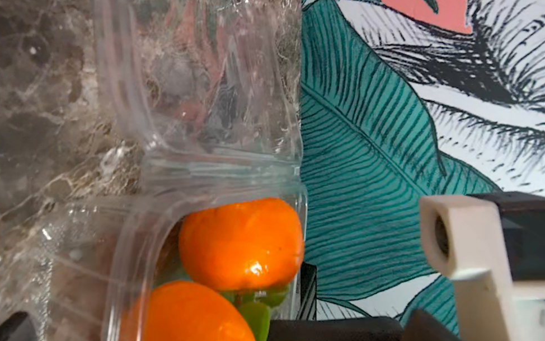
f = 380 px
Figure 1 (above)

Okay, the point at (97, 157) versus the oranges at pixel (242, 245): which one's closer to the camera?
point at (97, 157)
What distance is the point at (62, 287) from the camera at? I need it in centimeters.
14
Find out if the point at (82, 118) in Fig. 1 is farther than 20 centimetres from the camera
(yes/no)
No.
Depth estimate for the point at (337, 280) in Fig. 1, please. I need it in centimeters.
60
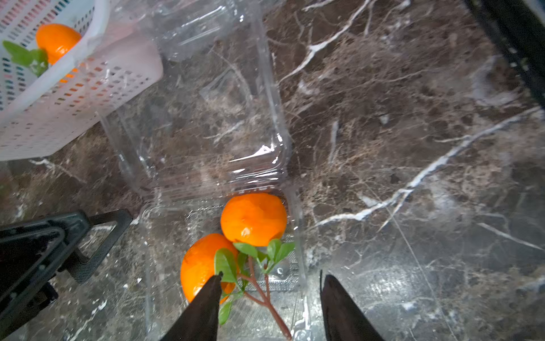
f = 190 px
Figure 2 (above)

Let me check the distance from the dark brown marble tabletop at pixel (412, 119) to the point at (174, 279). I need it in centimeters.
33
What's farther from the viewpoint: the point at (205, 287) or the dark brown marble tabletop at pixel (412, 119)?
dark brown marble tabletop at pixel (412, 119)
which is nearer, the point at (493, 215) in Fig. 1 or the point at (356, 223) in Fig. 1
point at (493, 215) in Fig. 1
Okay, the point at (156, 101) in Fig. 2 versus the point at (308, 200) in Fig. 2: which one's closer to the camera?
point at (308, 200) in Fig. 2
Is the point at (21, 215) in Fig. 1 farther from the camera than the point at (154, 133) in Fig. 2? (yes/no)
No.
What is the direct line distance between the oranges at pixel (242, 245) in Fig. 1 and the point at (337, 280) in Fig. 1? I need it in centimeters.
44
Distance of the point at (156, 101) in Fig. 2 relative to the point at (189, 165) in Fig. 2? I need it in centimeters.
11
